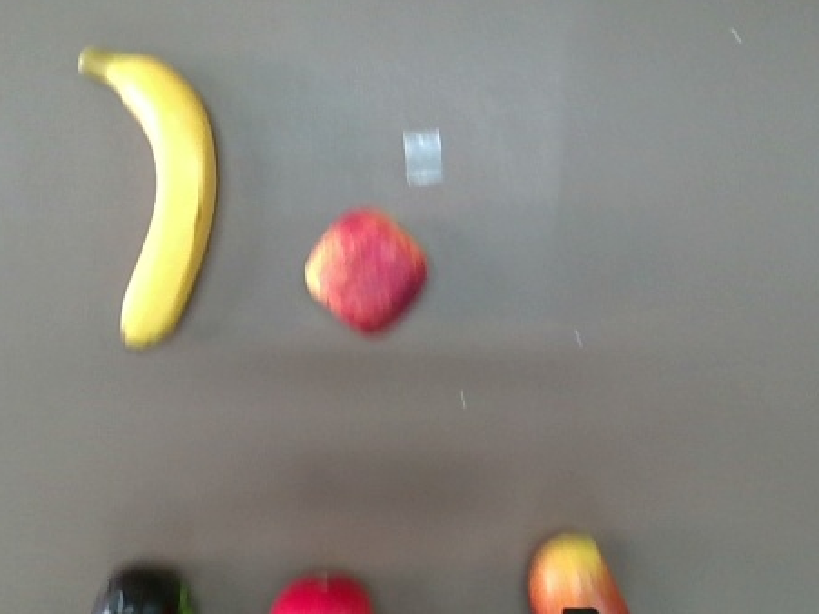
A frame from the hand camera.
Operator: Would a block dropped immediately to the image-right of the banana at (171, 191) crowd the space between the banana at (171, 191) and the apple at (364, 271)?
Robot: Yes.
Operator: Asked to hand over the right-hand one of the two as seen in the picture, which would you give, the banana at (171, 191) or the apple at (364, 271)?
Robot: The apple.
